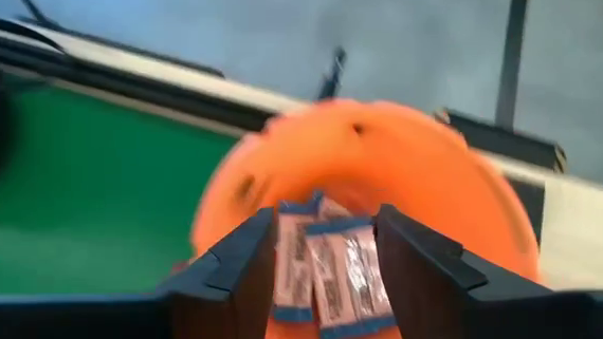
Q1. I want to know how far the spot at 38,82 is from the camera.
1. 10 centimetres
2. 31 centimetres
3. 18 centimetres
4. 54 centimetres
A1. 2.

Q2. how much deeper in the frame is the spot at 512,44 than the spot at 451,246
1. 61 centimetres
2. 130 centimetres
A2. 2.

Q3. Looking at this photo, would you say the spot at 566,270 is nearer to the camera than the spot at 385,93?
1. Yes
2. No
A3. 1.

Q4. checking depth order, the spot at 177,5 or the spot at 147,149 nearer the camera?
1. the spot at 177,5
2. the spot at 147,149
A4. 2.

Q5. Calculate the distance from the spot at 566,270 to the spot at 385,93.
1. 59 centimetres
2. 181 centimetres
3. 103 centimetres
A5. 3.

